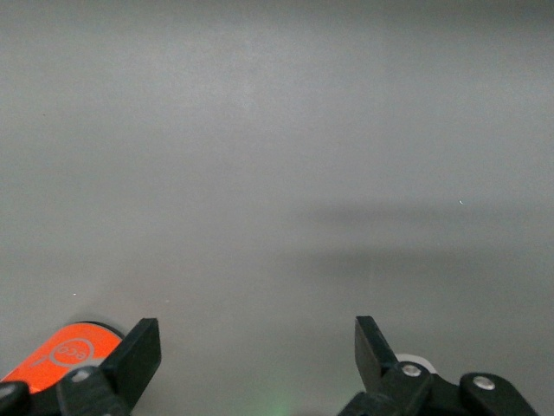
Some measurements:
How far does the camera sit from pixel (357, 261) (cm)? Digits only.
58.5
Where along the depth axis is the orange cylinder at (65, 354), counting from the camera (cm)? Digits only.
57.7
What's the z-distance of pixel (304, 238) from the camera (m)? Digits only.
0.582
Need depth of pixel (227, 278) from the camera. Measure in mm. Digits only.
612
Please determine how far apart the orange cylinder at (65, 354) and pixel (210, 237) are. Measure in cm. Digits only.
32.3
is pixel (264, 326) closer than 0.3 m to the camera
no
